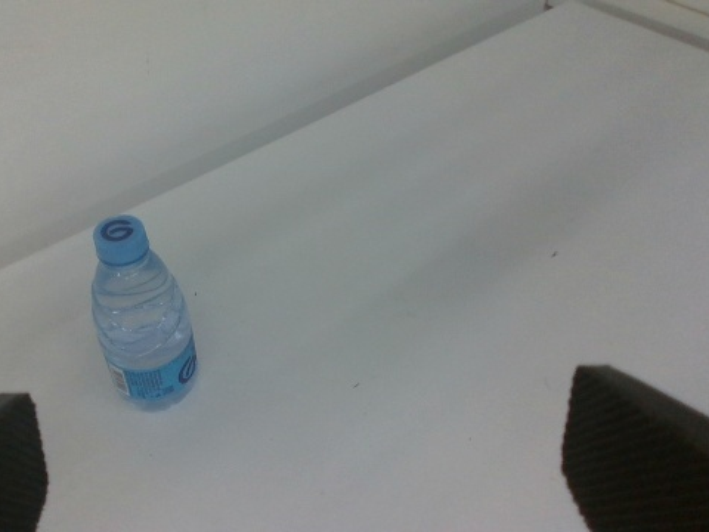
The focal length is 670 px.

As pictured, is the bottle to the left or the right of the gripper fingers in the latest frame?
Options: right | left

left

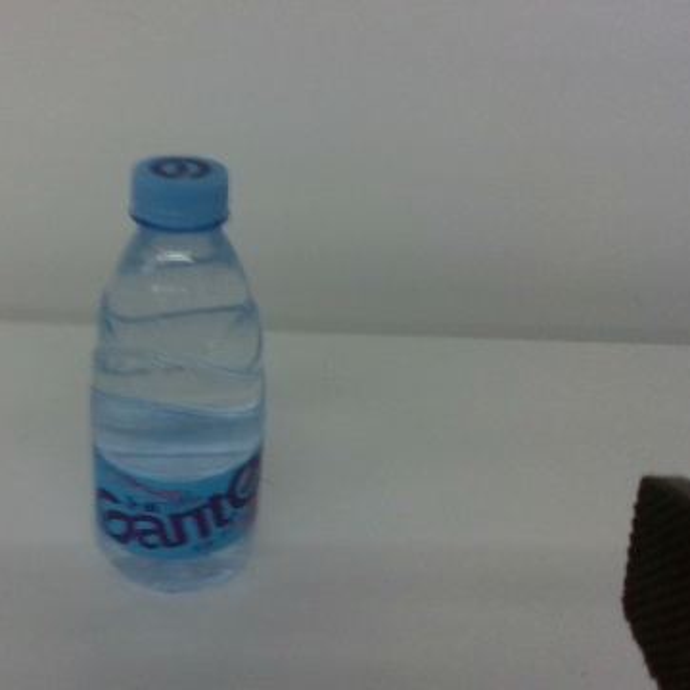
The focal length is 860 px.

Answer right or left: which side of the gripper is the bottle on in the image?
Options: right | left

left

